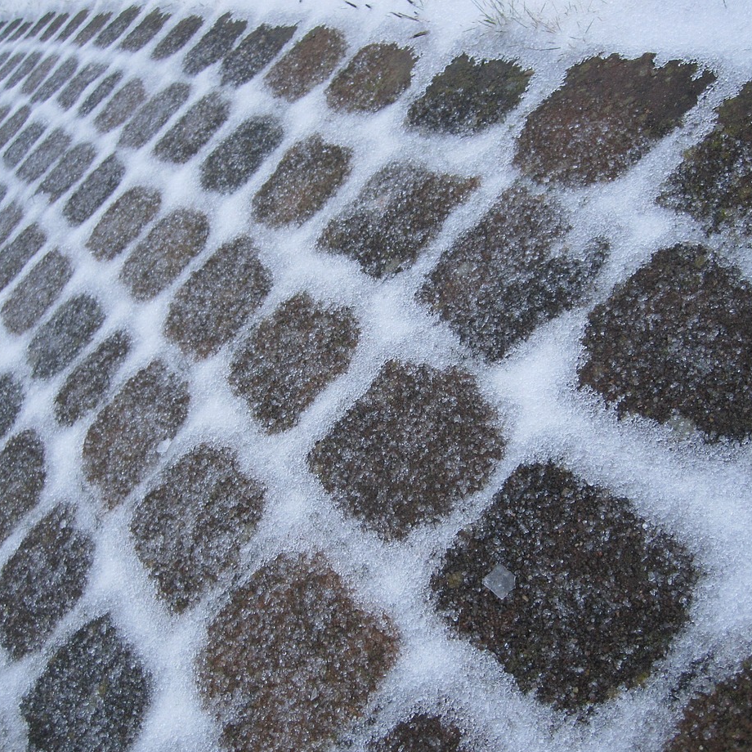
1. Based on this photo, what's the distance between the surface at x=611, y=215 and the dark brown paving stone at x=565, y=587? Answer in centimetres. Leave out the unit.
17.2
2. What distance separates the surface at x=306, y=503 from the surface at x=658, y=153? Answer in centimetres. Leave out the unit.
23.3
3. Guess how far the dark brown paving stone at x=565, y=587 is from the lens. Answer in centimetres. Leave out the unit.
29.2
